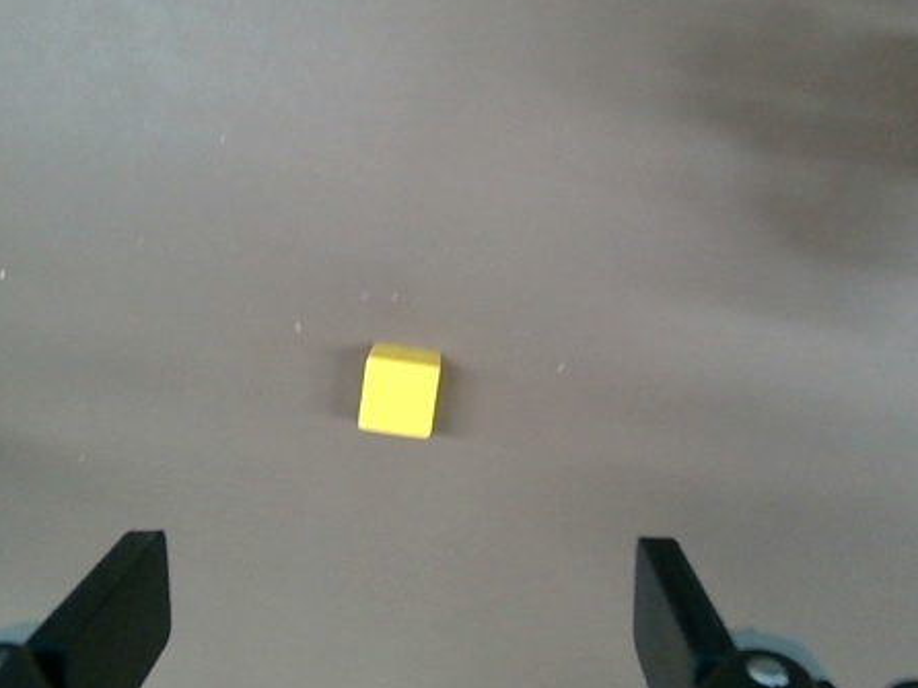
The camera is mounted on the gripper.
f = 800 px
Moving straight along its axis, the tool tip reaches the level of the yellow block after 36.8 centimetres.
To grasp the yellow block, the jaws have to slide left.
